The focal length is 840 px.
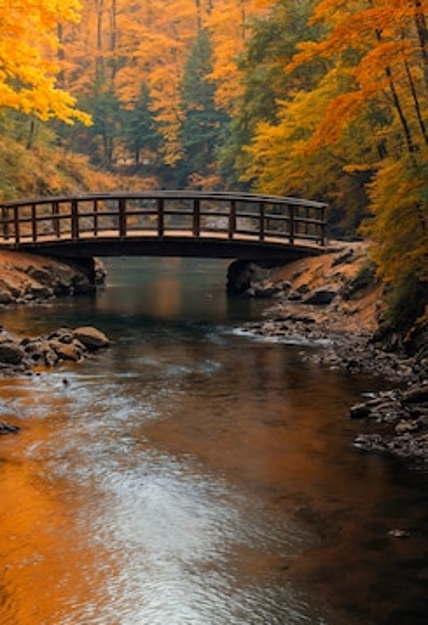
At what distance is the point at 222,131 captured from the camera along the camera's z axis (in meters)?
37.8

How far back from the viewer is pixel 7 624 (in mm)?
5658

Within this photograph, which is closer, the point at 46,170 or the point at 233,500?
the point at 233,500

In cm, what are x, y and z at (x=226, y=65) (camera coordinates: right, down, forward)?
(56, -1085, 3629)

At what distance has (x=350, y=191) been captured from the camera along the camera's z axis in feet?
78.5

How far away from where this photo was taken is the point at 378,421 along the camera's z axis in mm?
10303

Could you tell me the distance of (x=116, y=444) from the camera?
9.52 meters

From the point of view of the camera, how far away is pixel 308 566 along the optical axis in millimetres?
6648

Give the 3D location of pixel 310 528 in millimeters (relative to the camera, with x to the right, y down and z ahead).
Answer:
(798, 1801, 7357)

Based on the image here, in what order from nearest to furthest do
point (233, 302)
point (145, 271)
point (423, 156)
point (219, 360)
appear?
point (423, 156) → point (219, 360) → point (233, 302) → point (145, 271)

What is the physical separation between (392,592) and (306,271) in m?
15.1

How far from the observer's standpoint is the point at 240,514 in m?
7.63

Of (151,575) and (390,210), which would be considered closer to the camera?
(151,575)

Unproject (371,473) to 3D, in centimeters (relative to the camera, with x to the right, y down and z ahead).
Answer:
(153, 157, 856)

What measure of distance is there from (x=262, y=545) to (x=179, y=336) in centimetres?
984

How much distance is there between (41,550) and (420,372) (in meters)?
7.01

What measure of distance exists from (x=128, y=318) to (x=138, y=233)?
3441 millimetres

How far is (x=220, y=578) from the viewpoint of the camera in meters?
6.45

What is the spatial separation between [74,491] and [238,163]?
23.8 meters

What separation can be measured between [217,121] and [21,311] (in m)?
26.4

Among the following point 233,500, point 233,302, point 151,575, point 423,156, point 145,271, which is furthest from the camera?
point 145,271

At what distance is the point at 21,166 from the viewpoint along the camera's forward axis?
96.9ft

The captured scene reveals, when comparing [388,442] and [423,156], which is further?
[423,156]
